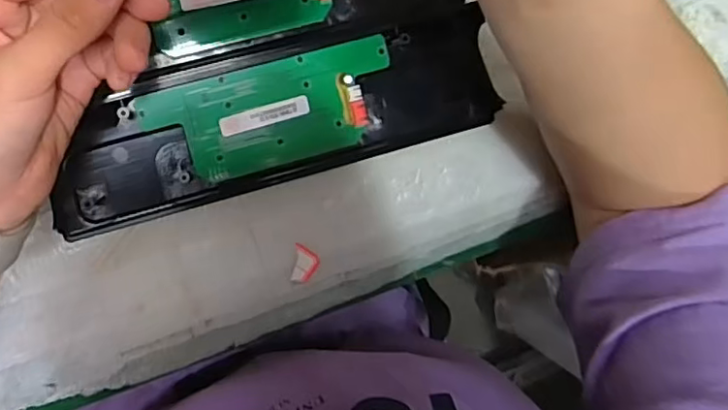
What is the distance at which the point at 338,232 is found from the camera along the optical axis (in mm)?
349

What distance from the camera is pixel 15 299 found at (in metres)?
0.290

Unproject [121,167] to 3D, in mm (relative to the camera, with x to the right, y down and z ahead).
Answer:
(-131, -20, 299)

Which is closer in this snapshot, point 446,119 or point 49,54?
point 49,54

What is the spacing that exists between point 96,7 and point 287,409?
0.712ft

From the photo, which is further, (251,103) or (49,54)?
(251,103)

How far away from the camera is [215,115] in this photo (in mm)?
302

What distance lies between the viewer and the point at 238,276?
0.333 metres

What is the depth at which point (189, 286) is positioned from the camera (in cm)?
32.6

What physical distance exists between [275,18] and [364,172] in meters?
0.100

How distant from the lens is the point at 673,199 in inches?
11.87

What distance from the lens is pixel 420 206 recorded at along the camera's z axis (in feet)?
1.179

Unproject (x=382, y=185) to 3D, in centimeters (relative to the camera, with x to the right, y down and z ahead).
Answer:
(0.8, -1.2, 35.0)

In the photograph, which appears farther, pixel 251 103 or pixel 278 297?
pixel 278 297

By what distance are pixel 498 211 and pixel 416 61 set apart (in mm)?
109

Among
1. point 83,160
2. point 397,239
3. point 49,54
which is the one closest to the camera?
point 49,54

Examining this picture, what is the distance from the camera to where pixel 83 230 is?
295 mm

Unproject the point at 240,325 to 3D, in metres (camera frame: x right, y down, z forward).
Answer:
(-0.073, 0.069, 0.340)

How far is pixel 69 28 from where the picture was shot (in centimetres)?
19.3

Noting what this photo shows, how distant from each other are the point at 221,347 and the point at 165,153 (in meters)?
0.117

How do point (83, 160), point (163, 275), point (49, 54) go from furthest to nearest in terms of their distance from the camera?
point (163, 275) > point (83, 160) > point (49, 54)

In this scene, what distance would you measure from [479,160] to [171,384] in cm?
25.6

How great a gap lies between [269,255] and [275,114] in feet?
0.265
